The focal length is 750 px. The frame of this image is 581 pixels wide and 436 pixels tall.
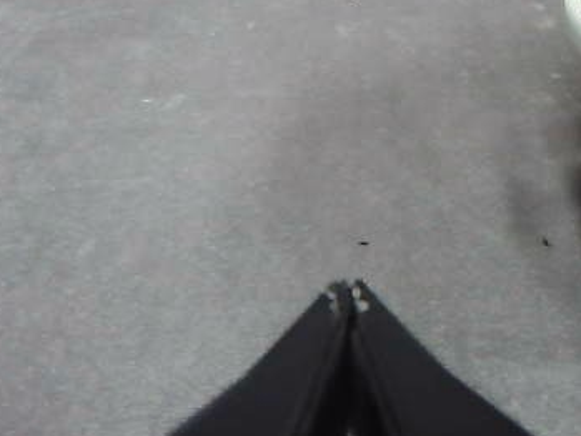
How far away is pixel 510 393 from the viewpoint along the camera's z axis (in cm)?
24.9

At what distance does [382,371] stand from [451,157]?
0.858 feet

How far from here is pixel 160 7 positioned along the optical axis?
0.496 metres

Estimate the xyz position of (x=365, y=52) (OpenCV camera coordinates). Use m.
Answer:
(0.043, -0.096, 0.428)

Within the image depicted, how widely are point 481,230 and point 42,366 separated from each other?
0.174m

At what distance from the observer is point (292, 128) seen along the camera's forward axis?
14.82 inches

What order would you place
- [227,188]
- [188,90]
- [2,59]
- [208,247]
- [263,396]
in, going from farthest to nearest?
[2,59] → [188,90] → [227,188] → [208,247] → [263,396]

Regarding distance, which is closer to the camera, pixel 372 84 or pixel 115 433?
pixel 115 433

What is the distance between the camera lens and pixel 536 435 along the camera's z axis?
0.775 ft

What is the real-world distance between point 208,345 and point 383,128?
0.148 metres

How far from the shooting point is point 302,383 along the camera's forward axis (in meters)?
0.095

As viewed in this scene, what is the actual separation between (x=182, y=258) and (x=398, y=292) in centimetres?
8.9

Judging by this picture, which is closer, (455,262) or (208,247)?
(455,262)

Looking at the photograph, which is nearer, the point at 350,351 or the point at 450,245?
the point at 350,351

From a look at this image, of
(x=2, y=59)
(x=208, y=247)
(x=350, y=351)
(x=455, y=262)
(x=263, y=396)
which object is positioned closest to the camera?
(x=263, y=396)

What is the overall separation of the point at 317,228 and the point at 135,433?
10.9cm

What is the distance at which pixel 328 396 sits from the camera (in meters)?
0.105

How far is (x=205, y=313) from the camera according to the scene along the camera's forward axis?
0.948 feet

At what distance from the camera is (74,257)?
31.9 centimetres

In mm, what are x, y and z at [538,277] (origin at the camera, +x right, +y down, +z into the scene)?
(94, 23, 285)

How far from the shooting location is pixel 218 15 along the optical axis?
18.91 inches

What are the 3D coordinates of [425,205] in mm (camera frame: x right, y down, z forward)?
(58, -5, 323)

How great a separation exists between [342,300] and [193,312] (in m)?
0.171
